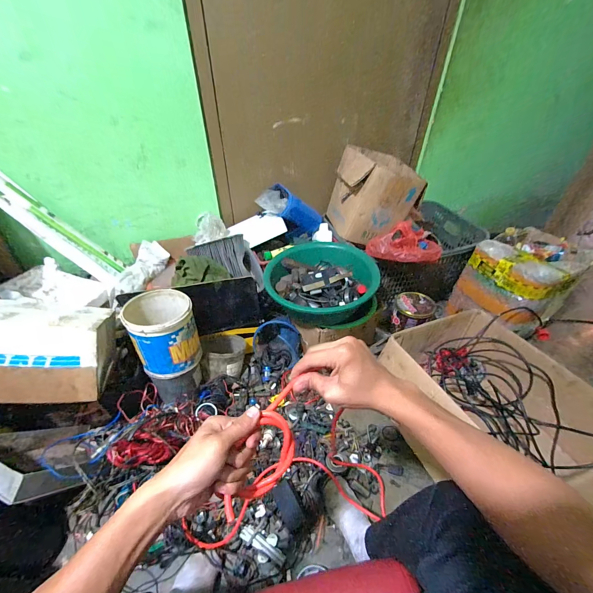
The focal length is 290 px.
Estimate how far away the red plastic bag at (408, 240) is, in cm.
94.2
